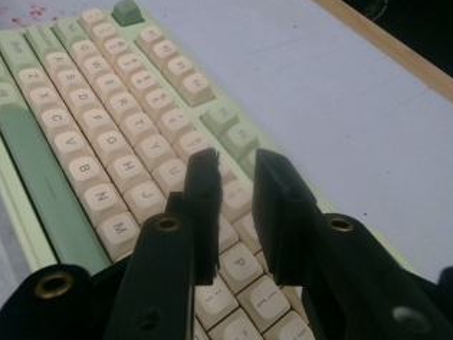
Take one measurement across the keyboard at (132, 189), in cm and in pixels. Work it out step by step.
Real size ≈ 13.7 cm
Edges: (17, 237), (266, 135)
Size in the image = √((266 - 17)² + (237 - 135)²) = 269 px
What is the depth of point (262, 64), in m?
0.29
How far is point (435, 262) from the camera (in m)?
0.20
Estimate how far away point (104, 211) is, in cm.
14.5
